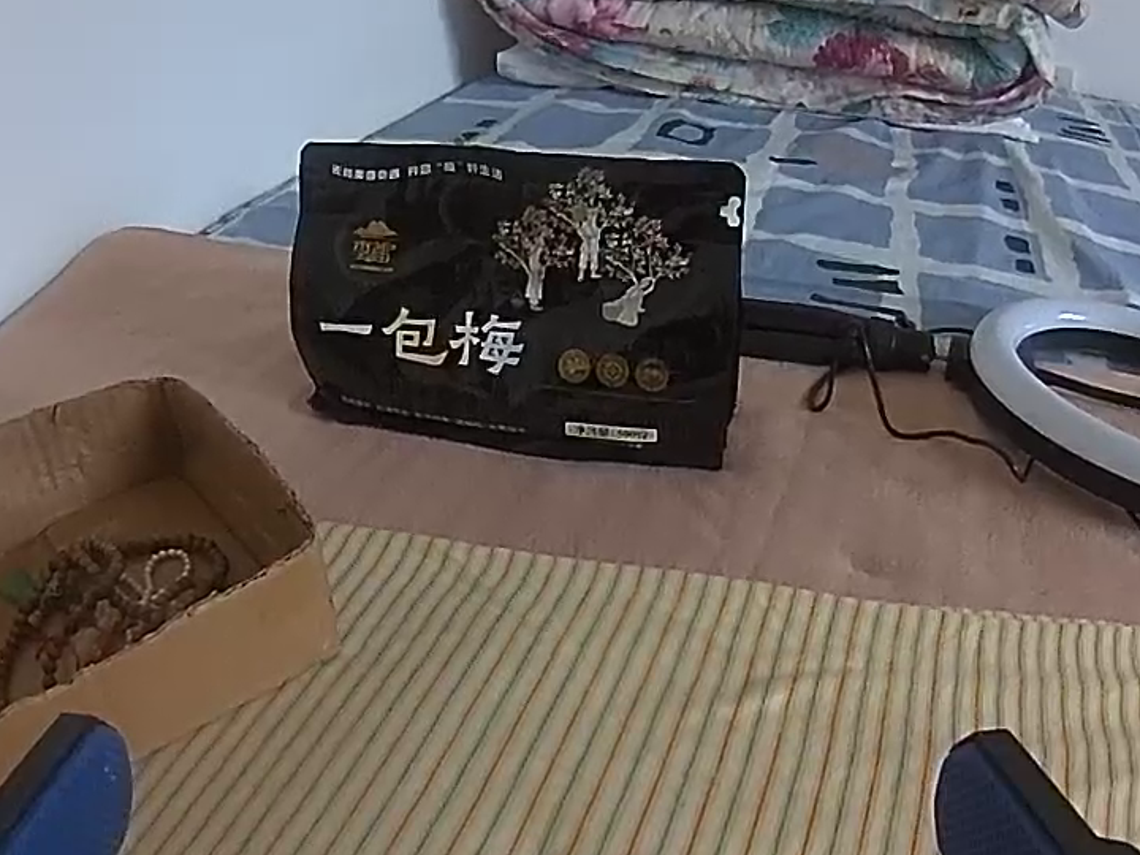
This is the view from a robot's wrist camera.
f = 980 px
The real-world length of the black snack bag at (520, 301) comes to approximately two hundred thirty-three millimetres.
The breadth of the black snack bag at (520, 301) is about one hundred forty-nine millimetres.
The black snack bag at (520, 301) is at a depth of four hundred eighty-six millimetres.
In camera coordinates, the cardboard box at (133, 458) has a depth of four hundred sixty millimetres.
